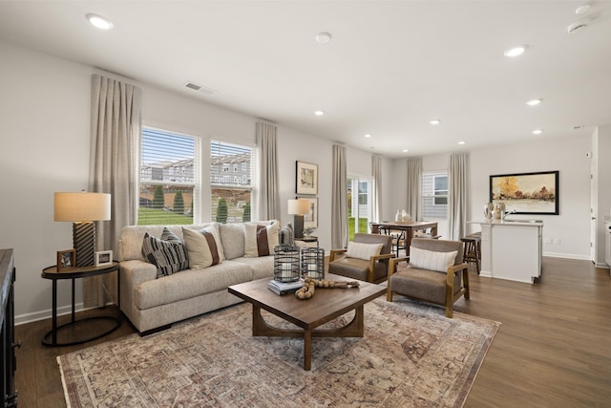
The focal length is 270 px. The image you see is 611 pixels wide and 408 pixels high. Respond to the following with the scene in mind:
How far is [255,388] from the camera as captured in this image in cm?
178

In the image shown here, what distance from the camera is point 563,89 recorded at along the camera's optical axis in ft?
11.6

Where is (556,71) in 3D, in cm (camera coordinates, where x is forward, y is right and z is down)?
(305, 278, -147)

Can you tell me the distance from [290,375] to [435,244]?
7.79ft

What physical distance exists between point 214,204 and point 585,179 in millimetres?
7752

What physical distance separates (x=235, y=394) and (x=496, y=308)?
300cm

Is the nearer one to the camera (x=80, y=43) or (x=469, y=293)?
(x=80, y=43)

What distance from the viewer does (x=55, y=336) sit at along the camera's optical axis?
229 cm

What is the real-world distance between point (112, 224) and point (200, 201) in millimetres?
1153

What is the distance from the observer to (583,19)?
2.21 meters

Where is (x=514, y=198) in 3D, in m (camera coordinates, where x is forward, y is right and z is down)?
(6.81, 5.18, -0.14)

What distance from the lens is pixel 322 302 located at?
2.10 meters

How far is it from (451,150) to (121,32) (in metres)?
7.51

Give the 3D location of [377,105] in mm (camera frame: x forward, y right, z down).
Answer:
(4199, 1103, -1504)

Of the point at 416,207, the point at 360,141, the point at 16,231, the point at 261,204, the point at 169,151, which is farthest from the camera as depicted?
the point at 416,207

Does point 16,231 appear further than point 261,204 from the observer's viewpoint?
No

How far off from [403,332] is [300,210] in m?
2.69

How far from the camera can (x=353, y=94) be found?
3775 mm

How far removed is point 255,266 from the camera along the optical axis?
3346 mm

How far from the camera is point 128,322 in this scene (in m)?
2.74

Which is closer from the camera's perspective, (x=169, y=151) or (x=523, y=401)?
(x=523, y=401)

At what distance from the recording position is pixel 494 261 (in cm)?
443

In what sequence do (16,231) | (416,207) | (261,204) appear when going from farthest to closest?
(416,207) > (261,204) > (16,231)
